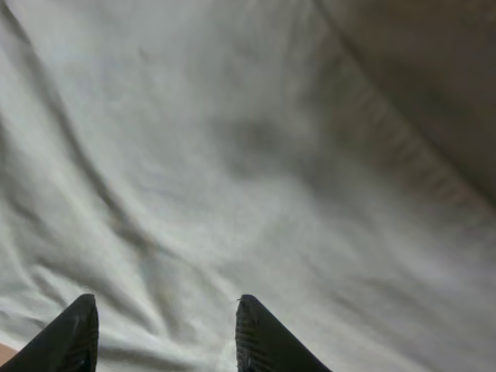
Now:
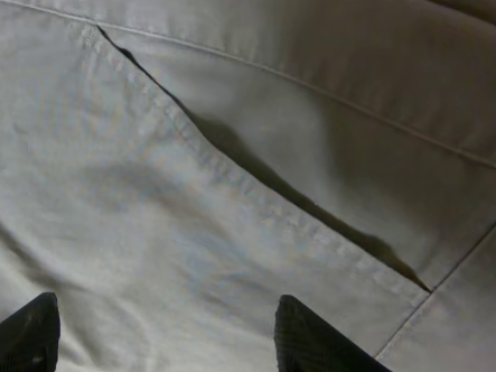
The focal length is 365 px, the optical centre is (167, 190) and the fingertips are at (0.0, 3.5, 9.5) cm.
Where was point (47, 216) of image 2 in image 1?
[152, 166]
